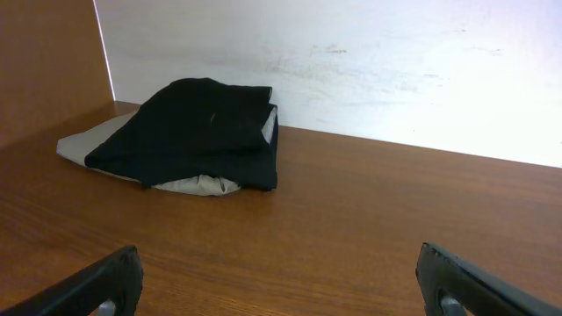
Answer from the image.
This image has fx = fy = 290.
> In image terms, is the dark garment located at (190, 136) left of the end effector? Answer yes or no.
Yes.
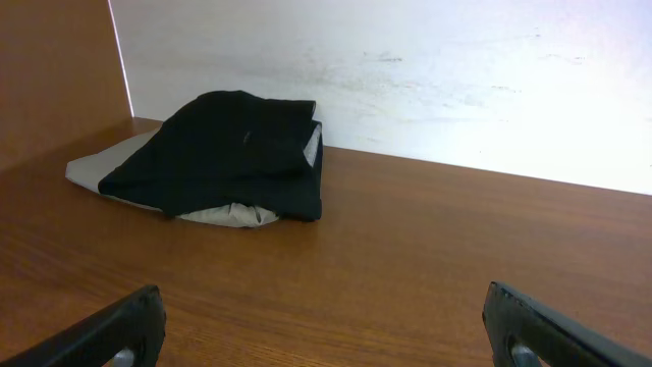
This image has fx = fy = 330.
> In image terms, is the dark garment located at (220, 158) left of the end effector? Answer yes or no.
Yes.
